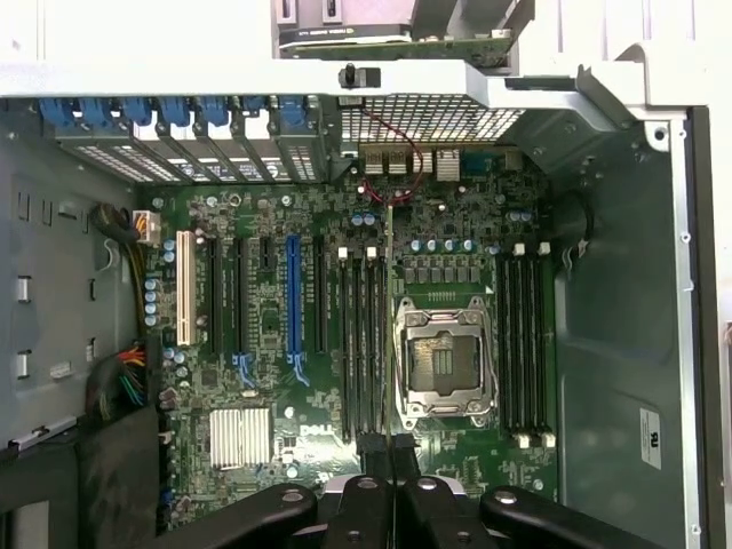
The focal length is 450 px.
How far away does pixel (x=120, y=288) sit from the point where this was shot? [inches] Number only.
12.8
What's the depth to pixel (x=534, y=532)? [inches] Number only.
3.3
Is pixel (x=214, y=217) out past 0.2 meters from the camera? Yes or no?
Yes.
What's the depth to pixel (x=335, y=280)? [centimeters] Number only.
35.4
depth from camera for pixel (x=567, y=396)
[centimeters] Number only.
34.5
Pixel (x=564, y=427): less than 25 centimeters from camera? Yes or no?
No.
